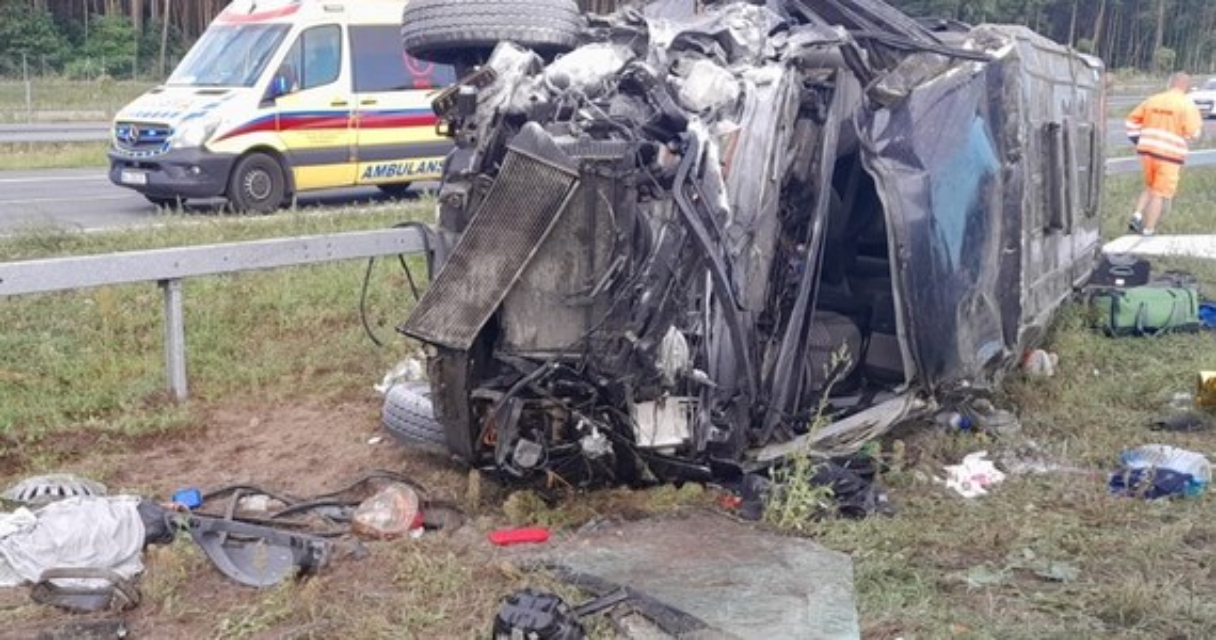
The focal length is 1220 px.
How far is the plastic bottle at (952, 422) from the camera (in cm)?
590.8
